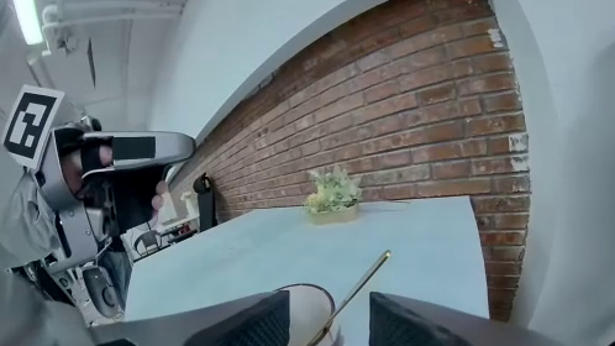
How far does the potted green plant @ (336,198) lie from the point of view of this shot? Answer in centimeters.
57.9
